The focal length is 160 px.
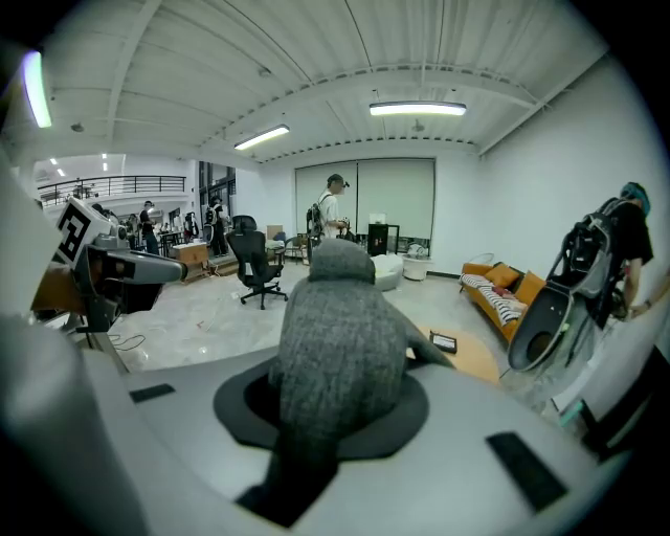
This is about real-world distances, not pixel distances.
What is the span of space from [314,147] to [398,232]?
2651 mm

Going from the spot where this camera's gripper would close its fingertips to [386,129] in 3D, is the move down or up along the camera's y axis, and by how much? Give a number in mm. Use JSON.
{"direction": "up", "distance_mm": 2502}

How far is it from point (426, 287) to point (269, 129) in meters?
3.518

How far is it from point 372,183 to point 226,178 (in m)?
5.384

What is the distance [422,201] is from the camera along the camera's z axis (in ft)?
9.327

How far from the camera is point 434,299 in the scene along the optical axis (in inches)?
79.38

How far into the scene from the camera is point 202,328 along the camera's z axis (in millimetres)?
1368

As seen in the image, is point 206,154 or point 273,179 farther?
point 273,179

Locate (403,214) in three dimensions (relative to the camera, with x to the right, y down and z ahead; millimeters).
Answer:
(1568, -1131, 3058)

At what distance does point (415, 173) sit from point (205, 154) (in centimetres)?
429.7

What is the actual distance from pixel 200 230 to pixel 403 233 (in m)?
8.389

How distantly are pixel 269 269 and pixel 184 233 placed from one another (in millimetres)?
7556

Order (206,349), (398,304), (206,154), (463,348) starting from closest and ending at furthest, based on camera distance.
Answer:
(463,348) < (206,349) < (398,304) < (206,154)

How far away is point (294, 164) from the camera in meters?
3.549

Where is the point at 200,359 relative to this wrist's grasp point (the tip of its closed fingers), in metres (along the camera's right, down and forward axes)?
(-1.057, 0.709, 0.877)

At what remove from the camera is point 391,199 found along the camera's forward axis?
3.079 metres

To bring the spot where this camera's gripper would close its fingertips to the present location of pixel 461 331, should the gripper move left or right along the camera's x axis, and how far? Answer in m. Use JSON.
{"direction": "right", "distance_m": 1.408}

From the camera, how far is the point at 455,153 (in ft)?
7.036

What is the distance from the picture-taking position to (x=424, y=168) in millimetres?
2637

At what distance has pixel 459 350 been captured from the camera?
2.085ft

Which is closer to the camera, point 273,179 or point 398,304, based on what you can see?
point 398,304

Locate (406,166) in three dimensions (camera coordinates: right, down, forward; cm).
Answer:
(161.3, -209.6, 277.2)

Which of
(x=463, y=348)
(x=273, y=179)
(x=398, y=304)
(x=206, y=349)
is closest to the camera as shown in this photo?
(x=463, y=348)

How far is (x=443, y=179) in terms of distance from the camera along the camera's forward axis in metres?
2.414

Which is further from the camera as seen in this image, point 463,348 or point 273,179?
point 273,179

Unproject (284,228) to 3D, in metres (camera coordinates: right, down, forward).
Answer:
(-1.228, -1.067, 4.176)

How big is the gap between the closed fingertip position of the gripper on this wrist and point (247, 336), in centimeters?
158.7
